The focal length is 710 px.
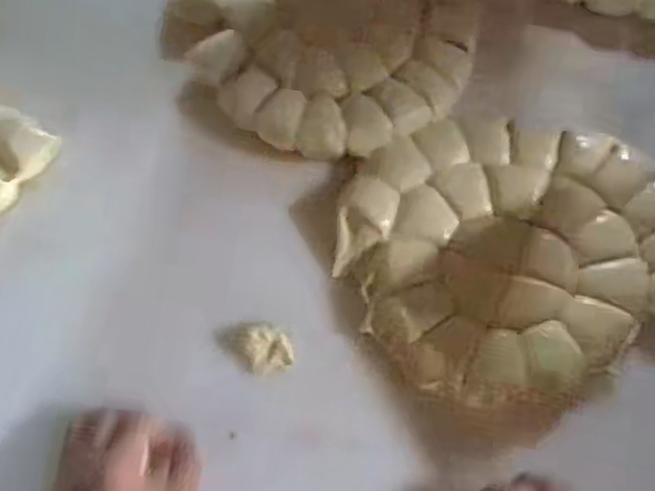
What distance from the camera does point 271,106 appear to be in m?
0.56

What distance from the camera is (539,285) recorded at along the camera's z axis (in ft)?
1.70

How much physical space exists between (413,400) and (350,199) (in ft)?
0.51

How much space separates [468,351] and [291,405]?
12.8cm

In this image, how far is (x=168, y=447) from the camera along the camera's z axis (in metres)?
0.47

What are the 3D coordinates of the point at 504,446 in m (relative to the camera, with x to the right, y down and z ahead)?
(0.118, 0.135, 0.492)

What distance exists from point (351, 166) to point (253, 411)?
0.646 feet

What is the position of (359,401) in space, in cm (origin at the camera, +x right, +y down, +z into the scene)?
(2.1, 11.0, 50.6)

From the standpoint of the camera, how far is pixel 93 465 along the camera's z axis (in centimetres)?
44.2

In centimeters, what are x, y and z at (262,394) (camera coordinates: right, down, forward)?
(-4.8, 10.5, 50.5)

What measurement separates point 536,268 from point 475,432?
125mm

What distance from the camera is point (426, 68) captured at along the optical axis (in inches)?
22.83

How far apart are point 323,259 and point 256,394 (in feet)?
0.36

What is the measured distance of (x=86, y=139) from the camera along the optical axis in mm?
556

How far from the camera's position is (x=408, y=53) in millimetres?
583

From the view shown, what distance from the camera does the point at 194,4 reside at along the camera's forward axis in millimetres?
609

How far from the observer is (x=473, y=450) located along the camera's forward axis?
0.49m

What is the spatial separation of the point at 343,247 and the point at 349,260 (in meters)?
0.01
